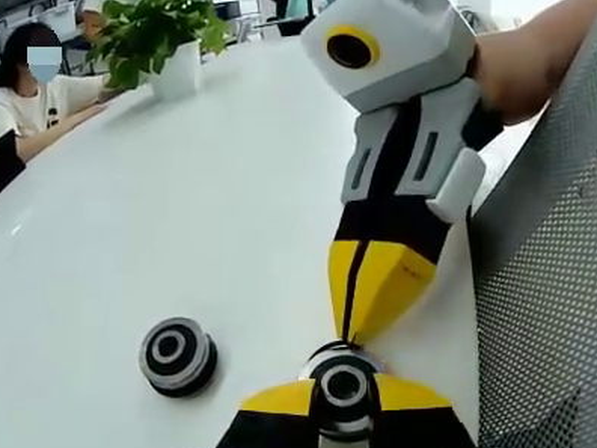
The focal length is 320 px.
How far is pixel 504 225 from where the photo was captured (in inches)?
6.85

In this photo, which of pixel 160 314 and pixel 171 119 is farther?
pixel 171 119

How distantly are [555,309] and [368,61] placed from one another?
15.3 cm

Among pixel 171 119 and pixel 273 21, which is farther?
pixel 273 21

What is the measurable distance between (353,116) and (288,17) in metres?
1.790

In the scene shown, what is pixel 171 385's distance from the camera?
13.4cm

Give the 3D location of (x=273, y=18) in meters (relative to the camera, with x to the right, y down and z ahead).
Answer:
(-0.221, -1.322, 1.768)

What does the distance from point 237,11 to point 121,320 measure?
439.9 centimetres

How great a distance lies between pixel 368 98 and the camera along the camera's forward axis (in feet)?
0.541

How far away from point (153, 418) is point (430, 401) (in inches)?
5.51

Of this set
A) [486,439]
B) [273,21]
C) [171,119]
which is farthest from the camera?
[273,21]

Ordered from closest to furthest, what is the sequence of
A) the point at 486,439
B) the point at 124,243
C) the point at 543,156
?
the point at 486,439
the point at 543,156
the point at 124,243

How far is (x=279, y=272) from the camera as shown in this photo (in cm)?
20.4

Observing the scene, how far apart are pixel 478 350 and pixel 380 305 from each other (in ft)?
0.251

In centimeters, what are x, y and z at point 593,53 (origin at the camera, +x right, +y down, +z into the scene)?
(16.3, -10.5, 10.4)

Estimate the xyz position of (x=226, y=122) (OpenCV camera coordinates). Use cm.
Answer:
(-11.2, -15.1, 46.0)

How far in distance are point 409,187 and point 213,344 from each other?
128 millimetres

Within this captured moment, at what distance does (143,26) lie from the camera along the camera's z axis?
555mm

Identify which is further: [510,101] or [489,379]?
[510,101]

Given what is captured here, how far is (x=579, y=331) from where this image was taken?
0.094m

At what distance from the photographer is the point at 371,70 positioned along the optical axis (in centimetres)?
14.2

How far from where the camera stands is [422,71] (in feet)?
0.423

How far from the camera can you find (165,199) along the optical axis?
12.15 inches
